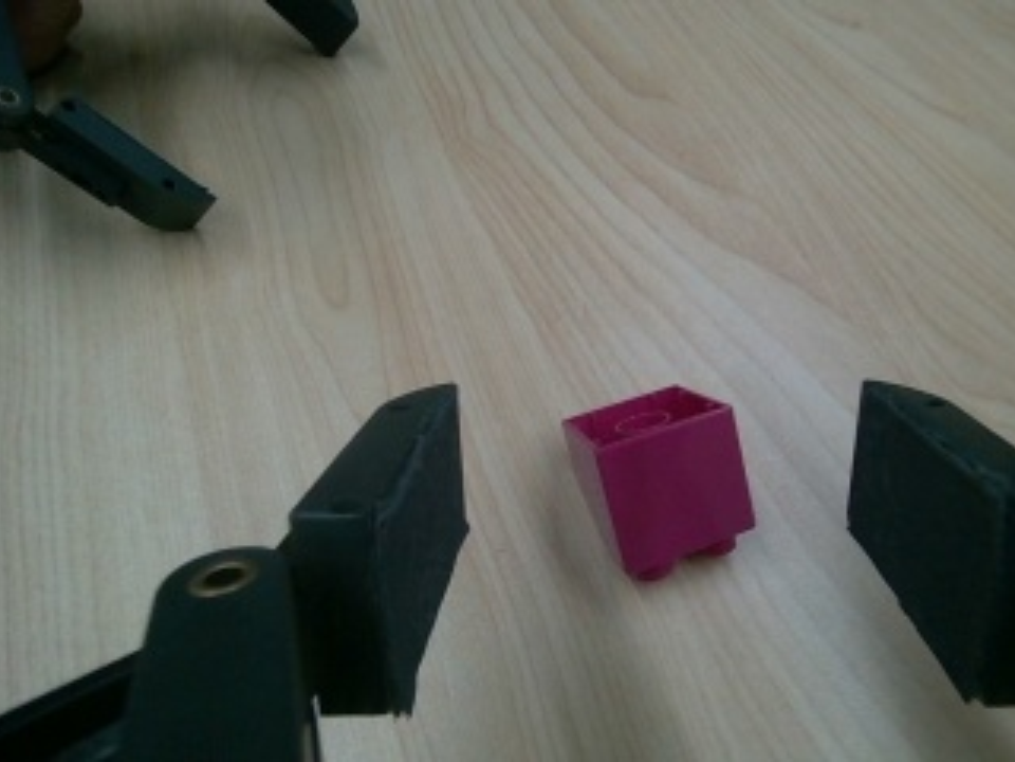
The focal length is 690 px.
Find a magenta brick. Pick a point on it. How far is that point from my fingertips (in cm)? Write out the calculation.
Where the fingertips would meet: at (655, 434), depth ≈ 11.2 cm
Magenta brick: at (661, 481), depth ≈ 14.3 cm
Ahead = object depth − fingertip depth = 14.3 − 11.2 = 3.1 cm
Right of the fingertips ≈ 0.4 cm
Down from the fingertips ≈ 1.2 cm
Distance = √(ahead² + right² + down²) = √(3.1² + 0.4² + 1.2²) = 3.3 cm
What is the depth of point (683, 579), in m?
0.157
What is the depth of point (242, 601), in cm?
6.2
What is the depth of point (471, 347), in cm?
18.8
